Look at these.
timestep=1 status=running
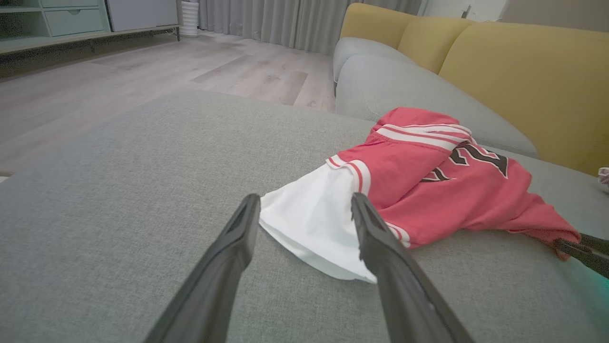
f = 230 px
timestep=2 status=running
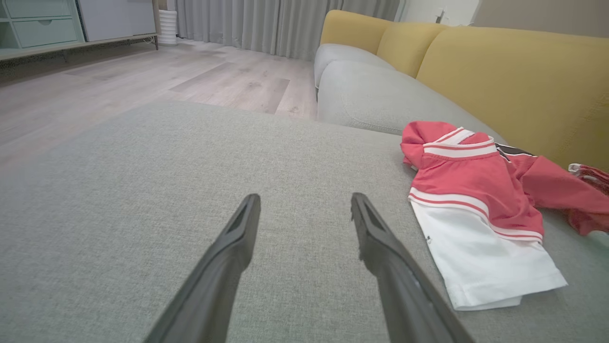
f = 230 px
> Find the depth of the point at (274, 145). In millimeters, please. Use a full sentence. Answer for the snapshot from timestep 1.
Measured from the camera, the point at (274, 145) is 310 mm away.
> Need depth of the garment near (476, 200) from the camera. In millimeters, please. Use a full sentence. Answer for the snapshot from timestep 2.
The garment near (476, 200) is at a depth of 243 mm.
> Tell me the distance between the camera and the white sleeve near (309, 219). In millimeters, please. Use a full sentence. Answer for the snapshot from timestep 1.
Seen from the camera, the white sleeve near (309, 219) lies at a depth of 215 mm.
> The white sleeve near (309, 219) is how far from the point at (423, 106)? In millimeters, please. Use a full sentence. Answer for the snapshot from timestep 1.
The point at (423, 106) and the white sleeve near (309, 219) are 630 mm apart.
